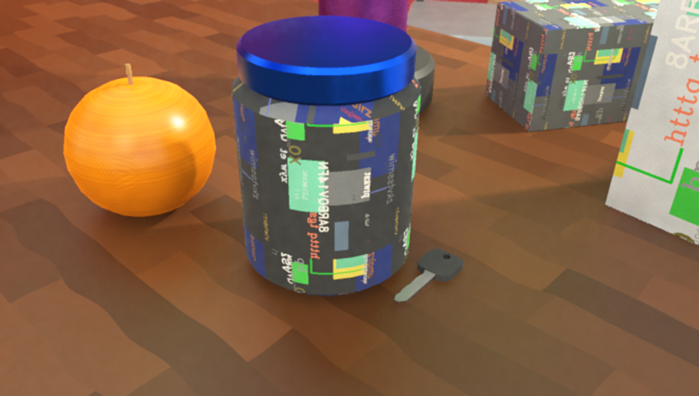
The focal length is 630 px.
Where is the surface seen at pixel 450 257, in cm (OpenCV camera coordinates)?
(4.9, 2.9, 30.7)

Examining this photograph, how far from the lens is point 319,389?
239mm

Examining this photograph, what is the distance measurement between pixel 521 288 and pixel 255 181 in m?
0.132

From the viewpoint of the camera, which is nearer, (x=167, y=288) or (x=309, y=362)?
(x=309, y=362)

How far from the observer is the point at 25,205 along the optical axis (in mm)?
348

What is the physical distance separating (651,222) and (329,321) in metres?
0.188

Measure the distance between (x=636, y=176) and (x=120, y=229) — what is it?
0.275 metres

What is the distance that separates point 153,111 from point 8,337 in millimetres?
118

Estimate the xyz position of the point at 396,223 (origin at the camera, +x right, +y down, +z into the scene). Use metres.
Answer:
(0.021, 0.011, 0.275)

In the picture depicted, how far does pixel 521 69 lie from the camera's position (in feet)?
1.431

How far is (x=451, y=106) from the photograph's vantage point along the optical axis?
47.4 centimetres

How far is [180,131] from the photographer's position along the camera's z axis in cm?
30.8

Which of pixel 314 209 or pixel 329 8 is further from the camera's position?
pixel 329 8

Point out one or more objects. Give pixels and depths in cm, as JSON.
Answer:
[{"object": "jar", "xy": [326, 150], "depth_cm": 24.0}]

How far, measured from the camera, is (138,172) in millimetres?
300

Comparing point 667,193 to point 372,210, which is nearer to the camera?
point 372,210

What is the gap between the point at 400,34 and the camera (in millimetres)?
265

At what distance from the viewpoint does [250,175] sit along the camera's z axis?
0.864 feet
